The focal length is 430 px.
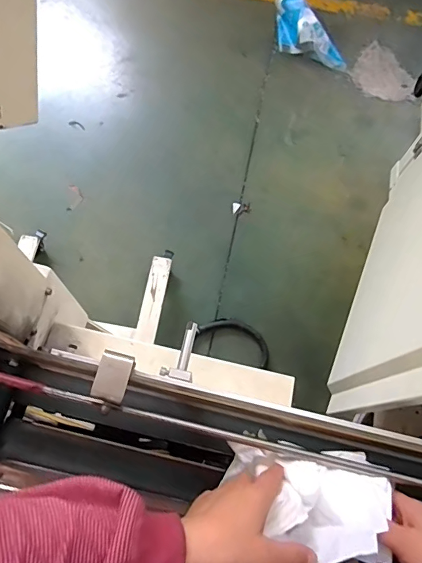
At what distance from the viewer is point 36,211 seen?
1.495 meters

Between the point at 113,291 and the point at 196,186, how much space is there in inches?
16.14

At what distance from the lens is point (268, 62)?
1520 millimetres

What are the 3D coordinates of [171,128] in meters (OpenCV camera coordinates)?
(-0.131, -0.505, 1.421)

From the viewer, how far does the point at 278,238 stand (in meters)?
1.340

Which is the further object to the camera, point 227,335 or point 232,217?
point 232,217

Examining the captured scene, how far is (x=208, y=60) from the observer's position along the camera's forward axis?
1504 mm

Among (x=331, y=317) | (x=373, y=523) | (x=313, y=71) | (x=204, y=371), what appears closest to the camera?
(x=373, y=523)

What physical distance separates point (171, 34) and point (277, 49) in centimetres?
38.0

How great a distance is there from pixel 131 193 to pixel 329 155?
2.157 ft

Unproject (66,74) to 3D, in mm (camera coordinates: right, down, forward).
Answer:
(-561, -801, 1658)

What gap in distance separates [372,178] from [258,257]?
17.56 inches

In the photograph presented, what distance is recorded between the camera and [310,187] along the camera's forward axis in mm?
1393

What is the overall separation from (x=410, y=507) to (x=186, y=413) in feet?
0.795

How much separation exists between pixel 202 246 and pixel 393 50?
101.0cm

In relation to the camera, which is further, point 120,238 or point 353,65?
point 353,65

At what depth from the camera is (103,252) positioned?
126.2 centimetres

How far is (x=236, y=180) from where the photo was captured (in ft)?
4.523

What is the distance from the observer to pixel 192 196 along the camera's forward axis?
132.3 centimetres

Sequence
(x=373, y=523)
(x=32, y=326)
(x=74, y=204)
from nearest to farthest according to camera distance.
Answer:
(x=373, y=523) → (x=32, y=326) → (x=74, y=204)

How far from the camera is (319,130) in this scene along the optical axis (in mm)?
1453

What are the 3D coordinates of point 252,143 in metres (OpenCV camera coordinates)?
(0.136, -0.456, 1.429)

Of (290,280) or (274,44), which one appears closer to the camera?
(290,280)
